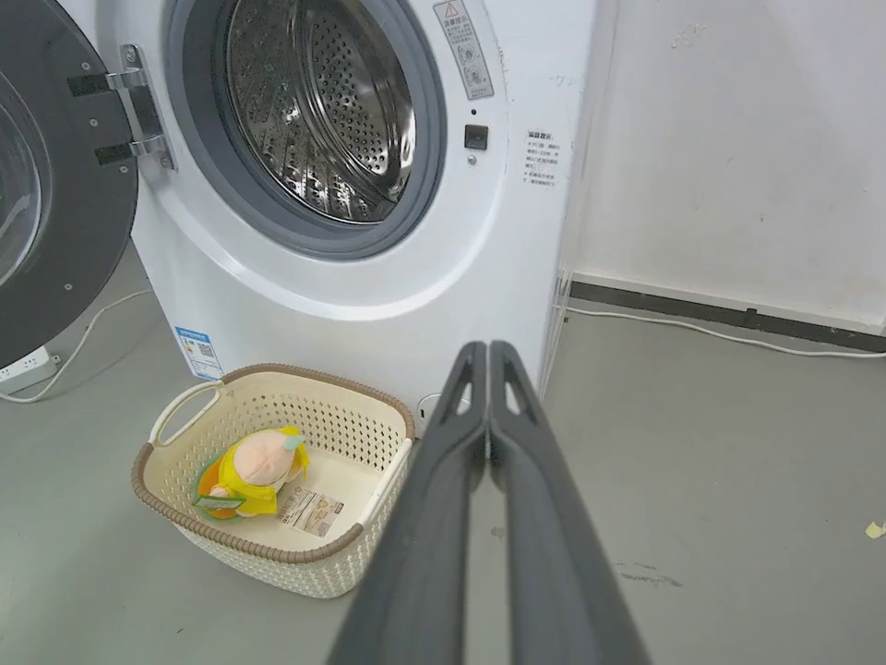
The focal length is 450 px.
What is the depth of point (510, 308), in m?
0.507
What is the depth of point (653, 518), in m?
0.640
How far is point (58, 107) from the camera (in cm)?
44.9
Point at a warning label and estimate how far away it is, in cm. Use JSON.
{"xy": [542, 149], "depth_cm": 40.2}
